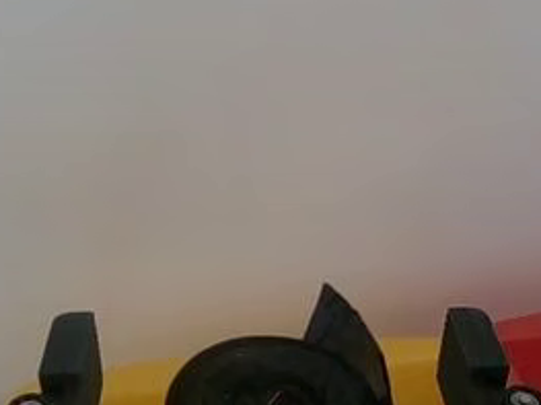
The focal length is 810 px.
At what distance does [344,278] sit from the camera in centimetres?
34.7

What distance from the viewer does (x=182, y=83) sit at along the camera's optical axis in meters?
0.277

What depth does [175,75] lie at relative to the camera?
0.275 m

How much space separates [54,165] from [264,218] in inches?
3.23

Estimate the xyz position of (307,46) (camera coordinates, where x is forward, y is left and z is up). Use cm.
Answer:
(27.9, -1.2, 5.2)

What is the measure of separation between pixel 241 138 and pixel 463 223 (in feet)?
0.360

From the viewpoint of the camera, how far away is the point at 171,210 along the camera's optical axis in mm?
307

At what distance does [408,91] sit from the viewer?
0.299 metres

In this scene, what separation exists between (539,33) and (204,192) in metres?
0.135

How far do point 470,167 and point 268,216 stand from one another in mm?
84

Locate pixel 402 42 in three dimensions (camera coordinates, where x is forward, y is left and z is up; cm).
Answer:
(28.6, -4.6, 5.5)

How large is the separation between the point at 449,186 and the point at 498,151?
0.024 metres

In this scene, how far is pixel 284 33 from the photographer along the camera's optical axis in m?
0.274

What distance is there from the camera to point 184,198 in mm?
305

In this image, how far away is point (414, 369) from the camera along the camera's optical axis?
0.314m

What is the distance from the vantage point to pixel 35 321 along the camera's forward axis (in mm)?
331

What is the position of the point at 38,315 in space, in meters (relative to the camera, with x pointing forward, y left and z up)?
(0.330, 0.095, -0.047)

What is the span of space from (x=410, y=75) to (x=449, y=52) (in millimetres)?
16
